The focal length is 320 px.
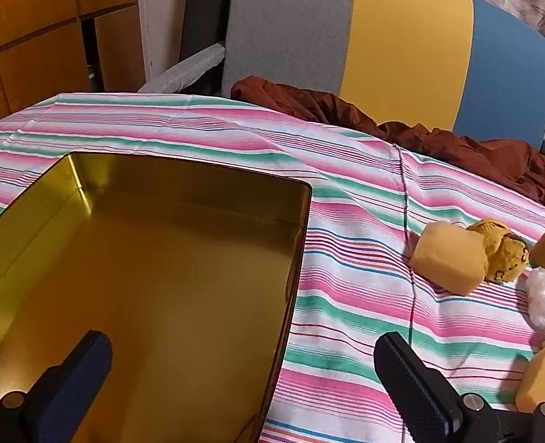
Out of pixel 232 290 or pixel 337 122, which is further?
pixel 337 122

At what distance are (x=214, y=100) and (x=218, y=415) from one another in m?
0.465

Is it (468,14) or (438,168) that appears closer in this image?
(438,168)

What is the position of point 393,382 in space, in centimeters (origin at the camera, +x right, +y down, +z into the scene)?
(4.1, 5.1, 8.8)

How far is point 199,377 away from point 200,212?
0.537 ft

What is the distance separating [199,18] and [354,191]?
3.113 ft

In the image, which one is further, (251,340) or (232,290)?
(232,290)

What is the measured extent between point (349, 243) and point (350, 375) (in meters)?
0.128

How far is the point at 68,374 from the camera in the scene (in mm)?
67

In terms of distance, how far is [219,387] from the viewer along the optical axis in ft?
0.610

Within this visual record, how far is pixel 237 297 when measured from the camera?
0.239 m

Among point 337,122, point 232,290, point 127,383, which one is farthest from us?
point 337,122

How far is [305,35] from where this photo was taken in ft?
2.683

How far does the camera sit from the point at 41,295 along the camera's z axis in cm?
21.6

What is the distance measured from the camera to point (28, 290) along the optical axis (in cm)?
21.8

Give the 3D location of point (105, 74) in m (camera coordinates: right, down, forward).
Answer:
(-0.617, -0.572, 0.977)

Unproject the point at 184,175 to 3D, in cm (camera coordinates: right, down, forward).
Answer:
(-8.4, -4.5, 29.4)

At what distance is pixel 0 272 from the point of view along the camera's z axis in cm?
21.8

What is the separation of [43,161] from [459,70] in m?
1.051

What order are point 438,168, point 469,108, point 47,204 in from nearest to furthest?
point 47,204 → point 438,168 → point 469,108

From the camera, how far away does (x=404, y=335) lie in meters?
0.223

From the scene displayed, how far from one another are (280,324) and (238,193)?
5.05 inches

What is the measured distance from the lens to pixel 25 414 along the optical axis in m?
0.048
